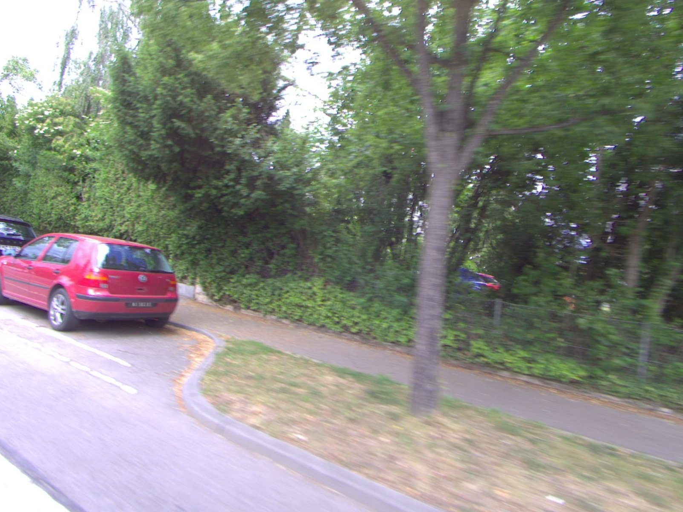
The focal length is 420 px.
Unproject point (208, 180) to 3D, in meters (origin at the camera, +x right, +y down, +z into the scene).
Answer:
(-2.89, -1.58, 9.30)

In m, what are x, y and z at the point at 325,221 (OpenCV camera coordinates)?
(-0.34, -0.73, 9.38)

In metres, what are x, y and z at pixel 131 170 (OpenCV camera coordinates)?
(-4.44, -1.74, 9.15)

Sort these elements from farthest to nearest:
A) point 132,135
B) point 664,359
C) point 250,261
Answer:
point 250,261 > point 132,135 > point 664,359

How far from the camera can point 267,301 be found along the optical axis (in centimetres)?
955

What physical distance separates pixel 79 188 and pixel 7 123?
583 centimetres

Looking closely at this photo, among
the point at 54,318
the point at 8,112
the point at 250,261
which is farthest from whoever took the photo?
the point at 8,112

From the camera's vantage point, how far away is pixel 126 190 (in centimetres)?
1220

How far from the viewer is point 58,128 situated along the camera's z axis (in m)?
14.2

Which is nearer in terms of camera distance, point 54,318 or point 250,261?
point 54,318

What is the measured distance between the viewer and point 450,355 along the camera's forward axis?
717 cm

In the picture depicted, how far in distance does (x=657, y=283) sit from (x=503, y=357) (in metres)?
2.47

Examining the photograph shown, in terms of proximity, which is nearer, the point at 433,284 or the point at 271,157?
the point at 433,284

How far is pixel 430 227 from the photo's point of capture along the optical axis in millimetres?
4112

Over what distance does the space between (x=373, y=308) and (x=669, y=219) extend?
4882 millimetres

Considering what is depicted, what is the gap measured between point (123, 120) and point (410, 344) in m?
6.87

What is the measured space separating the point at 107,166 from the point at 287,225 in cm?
713

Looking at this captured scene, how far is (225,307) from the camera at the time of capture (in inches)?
408

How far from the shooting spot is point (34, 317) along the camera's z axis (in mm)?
7185

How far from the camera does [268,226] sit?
31.3ft

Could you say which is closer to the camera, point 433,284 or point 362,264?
point 433,284

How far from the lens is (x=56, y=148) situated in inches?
551

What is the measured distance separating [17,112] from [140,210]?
9.04m
